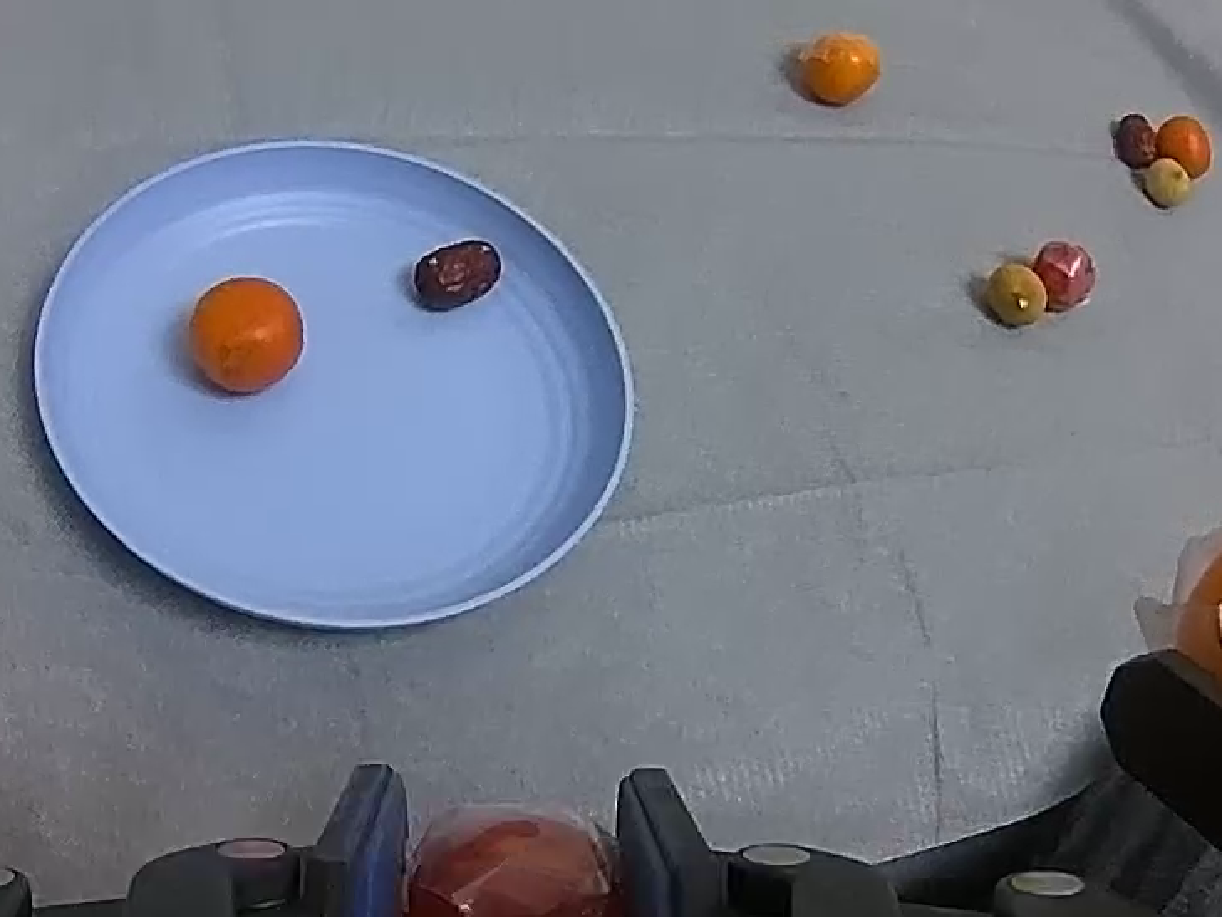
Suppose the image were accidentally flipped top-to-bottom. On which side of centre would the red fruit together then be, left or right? right
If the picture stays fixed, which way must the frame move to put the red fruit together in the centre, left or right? right
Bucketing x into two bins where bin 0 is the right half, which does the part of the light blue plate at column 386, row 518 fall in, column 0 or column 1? column 1
